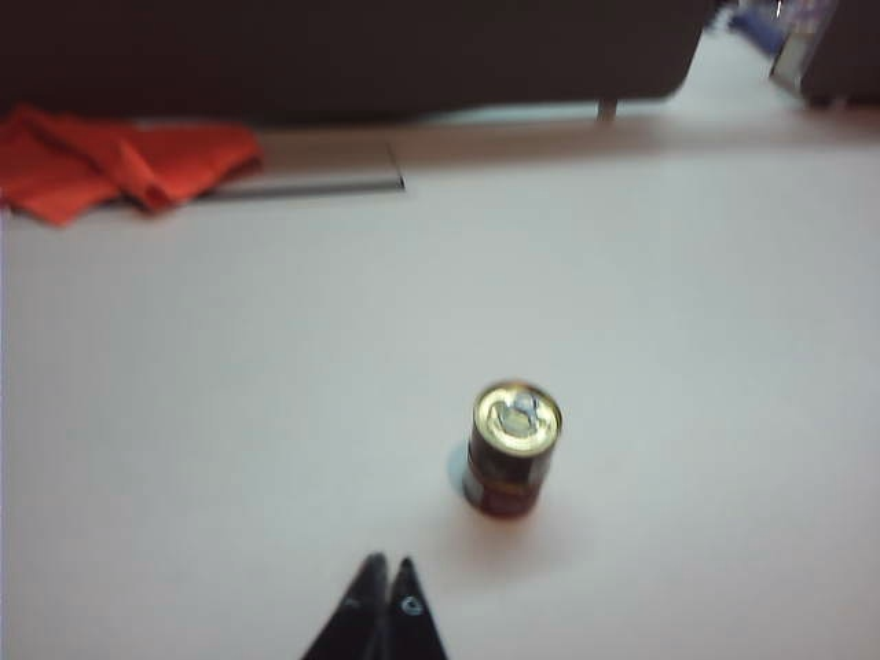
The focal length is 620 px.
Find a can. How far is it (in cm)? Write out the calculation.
Location: (517, 418)
Opposite edges: (503, 516), (522, 383)
Size in the image = sqrt((522 - 503)^2 + (516 - 383)^2) = 134 px
True size ≈ 8.6 cm
Depth = focal length * true size / size in the image = 620 * 8.6 / 134 = 39.8 cm
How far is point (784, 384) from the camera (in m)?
0.520
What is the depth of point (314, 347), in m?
0.496
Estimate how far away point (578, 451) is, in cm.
44.9
